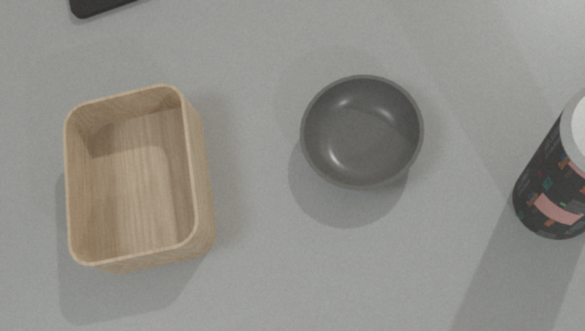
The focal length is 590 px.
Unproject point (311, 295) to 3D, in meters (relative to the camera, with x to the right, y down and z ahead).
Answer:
(0.013, 0.088, 0.401)

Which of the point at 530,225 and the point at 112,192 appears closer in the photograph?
the point at 530,225

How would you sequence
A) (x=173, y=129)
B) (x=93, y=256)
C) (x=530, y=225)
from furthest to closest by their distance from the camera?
1. (x=173, y=129)
2. (x=93, y=256)
3. (x=530, y=225)

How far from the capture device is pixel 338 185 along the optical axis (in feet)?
1.299

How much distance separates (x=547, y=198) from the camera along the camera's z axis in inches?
12.75

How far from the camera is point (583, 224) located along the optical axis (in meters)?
0.336

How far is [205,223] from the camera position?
0.402 metres

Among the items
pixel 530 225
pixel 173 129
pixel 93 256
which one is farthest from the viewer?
pixel 173 129

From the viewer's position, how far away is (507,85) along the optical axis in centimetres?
42.3

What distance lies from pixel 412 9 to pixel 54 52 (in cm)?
29.9

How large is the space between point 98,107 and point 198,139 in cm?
7.9

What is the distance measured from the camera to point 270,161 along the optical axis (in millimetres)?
436

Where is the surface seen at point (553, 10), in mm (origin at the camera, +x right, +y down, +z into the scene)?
(192, -114, 434)

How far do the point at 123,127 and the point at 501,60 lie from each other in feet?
0.956

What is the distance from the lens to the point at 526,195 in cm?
35.5

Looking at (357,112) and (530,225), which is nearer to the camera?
(530,225)

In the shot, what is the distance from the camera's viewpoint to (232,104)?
45.6 centimetres

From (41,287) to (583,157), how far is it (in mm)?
372

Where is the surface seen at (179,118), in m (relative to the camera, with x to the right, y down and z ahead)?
(-0.088, -0.036, 0.457)

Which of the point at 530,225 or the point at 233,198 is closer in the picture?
the point at 530,225

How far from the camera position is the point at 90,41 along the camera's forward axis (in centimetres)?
49.8

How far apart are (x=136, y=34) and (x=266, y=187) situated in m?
0.178

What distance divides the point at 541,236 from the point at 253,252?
0.193m
